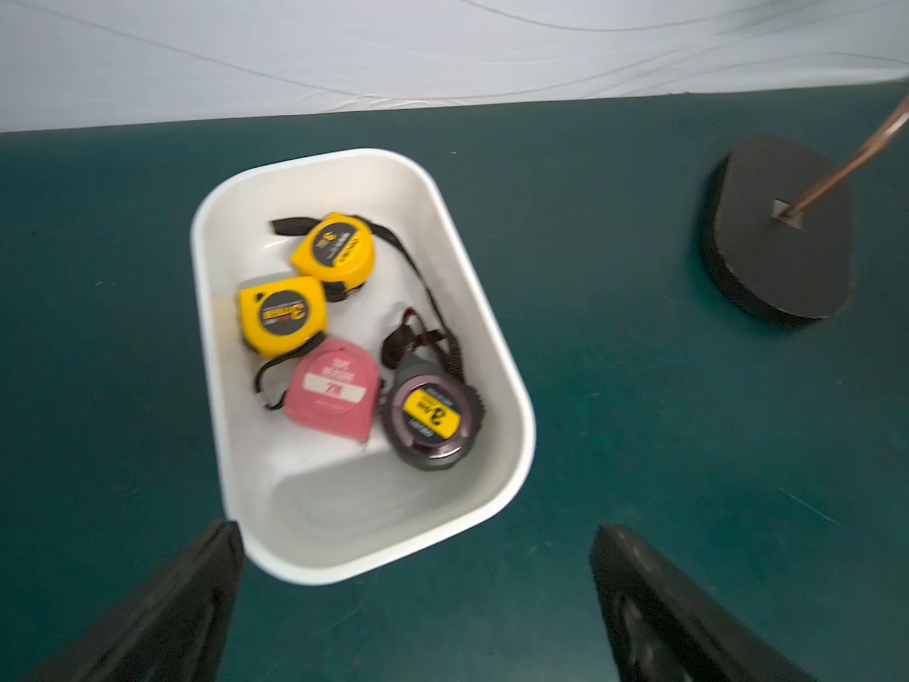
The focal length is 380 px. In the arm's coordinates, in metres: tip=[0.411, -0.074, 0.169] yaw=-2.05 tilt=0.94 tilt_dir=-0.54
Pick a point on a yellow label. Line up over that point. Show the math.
Yellow label: at (425, 408)
Where the gripper would land: (401, 544)
Error right in the picture: about 0.015 m
Error up in the picture: about 0.070 m
Picture right, in the arm's axes = (cos(yaw), sin(yaw)) = (cos(-2.05), sin(-2.05)) = (-0.461, -0.887)
Picture up, in the arm's axes = (-sin(yaw), cos(yaw)) = (0.887, -0.461)
Move = error right * picture right + error up * picture up = 0.015 * (-0.461, -0.887) + 0.070 * (0.887, -0.461) = (0.055, -0.046) m
New position = tip + move = (0.411, -0.074) + (0.055, -0.046) = (0.466, -0.120) m
Length of the move = sqrt(0.055^2 + (-0.046)^2) = 0.072 m
Already lined up (within 0.02 m)? 0.072 >= 0.02, so no
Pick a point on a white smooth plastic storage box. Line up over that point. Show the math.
White smooth plastic storage box: at (330, 507)
Where the gripper would land: (401, 544)
Error right in the picture: about -0.043 m
Error up in the picture: about 0.019 m
Picture right, in the arm's axes = (cos(yaw), sin(yaw)) = (cos(-2.05), sin(-2.05)) = (-0.461, -0.887)
Picture up, in the arm's axes = (-sin(yaw), cos(yaw)) = (0.887, -0.461)
Move = error right * picture right + error up * picture up = -0.043 * (-0.461, -0.887) + 0.019 * (0.887, -0.461) = (0.037, 0.029) m
New position = tip + move = (0.411, -0.074) + (0.037, 0.029) = (0.448, -0.045) m
Length of the move = sqrt(0.037^2 + 0.029^2) = 0.047 m
Already lined up (within 0.02 m)? 0.047 >= 0.02, so no
